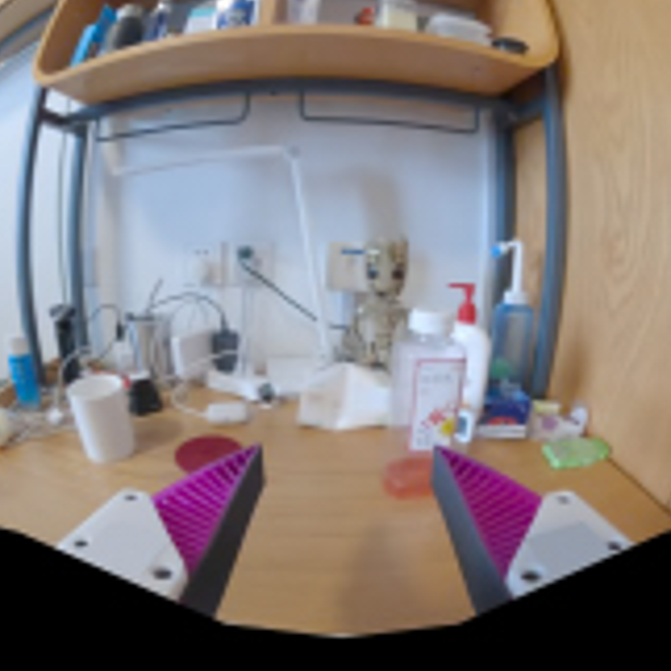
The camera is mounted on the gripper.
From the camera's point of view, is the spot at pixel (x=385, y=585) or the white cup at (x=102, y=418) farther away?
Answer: white cup at (x=102, y=418)
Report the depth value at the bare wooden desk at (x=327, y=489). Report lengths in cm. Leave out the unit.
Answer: 35.7
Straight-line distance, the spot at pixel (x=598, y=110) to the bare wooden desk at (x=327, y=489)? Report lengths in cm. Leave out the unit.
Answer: 58.6
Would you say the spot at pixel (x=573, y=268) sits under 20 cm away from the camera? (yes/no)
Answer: No
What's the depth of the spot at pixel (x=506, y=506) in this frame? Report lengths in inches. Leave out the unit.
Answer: 3.9
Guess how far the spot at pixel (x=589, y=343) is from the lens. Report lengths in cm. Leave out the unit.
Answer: 41.3
